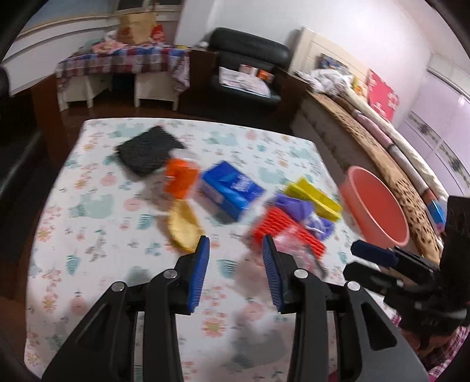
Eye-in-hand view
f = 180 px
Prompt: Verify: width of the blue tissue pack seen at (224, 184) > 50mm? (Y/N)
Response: Y.

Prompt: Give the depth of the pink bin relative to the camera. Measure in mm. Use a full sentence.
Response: As far as I can tell, the pink bin is 383mm from the camera.

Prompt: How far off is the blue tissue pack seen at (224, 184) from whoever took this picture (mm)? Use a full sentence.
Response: The depth of the blue tissue pack seen at (224, 184) is 219mm.

